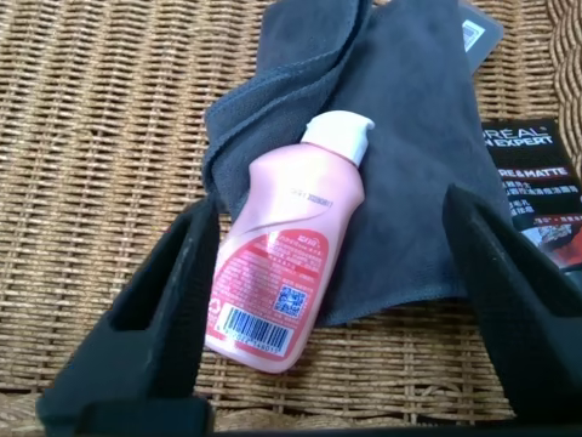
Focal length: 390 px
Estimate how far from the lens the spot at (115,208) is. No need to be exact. around 21 centimeters
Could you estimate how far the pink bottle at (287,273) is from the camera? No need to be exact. around 16 centimeters
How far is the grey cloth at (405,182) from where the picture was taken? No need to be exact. around 18 centimeters
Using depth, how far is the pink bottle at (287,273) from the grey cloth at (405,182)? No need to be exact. around 7 centimeters
